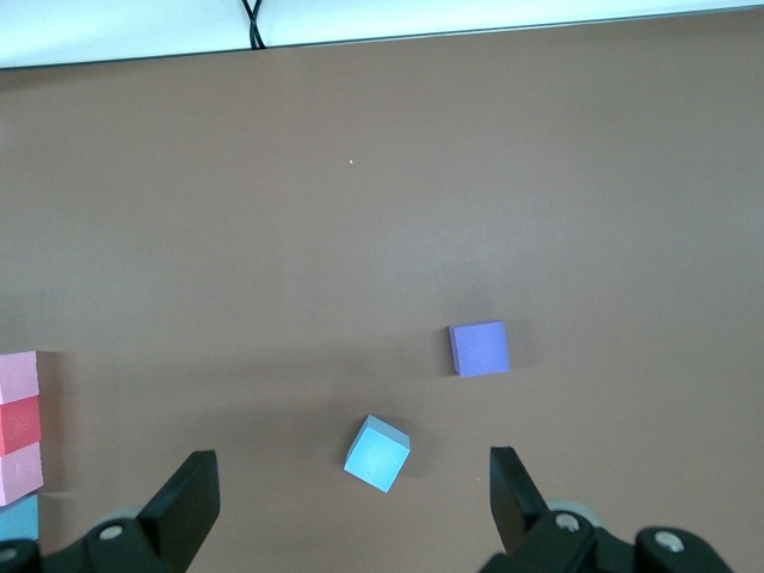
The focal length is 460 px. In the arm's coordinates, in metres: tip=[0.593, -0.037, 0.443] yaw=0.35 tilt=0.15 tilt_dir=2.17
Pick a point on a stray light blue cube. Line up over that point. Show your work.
Stray light blue cube: pixel (380, 448)
Going straight down, the gripper lands at: (386, 344)
Error right in the image ≈ -0.007 m
Error up in the image ≈ -0.120 m
Image right, in the arm's axes = (cos(yaw), sin(yaw)) = (cos(0.35), sin(0.35)) = (0.939, 0.343)
Image up, in the arm's axes = (-sin(yaw), cos(yaw)) = (-0.343, 0.939)
Move = error right × image right + error up × image up = -0.007 × (0.939, 0.343) + (-0.120) × (-0.343, 0.939) = (0.035, -0.115) m
New position = tip + move = (0.593, -0.037) + (0.035, -0.115) = (0.628, -0.152) m
Length of the move = √(0.035² + (-0.115)²) = 0.120 m
Lined up already (within 0.02 m)? 0.120 ≥ 0.02, so no
